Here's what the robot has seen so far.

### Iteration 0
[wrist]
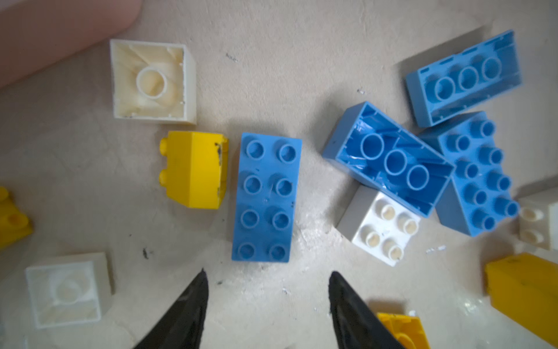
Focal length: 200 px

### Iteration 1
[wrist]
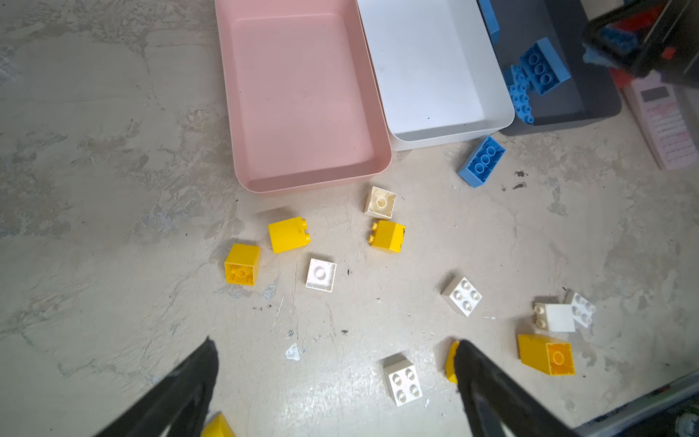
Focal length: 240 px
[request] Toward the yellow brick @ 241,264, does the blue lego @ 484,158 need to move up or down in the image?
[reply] down
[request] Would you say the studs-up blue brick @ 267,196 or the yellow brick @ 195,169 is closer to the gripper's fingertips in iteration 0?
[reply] the studs-up blue brick
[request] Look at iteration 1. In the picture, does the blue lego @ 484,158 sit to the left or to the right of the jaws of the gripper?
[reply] right
